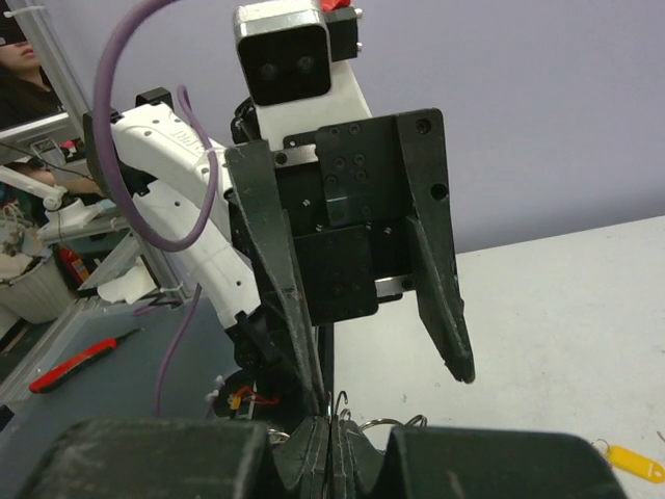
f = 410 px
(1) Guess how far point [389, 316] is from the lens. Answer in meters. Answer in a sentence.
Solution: It's about 0.653 m away.
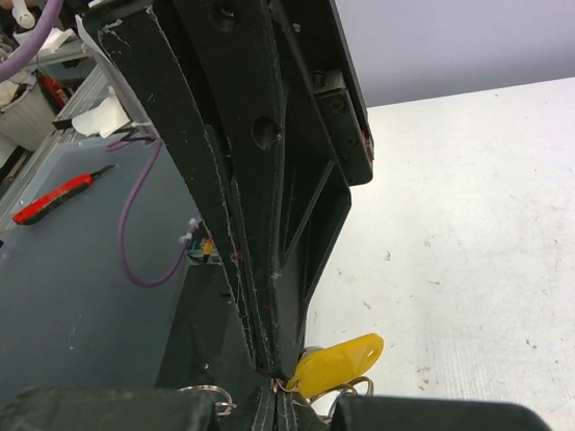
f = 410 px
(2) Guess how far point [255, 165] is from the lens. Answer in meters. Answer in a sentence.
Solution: It's about 0.120 m away.
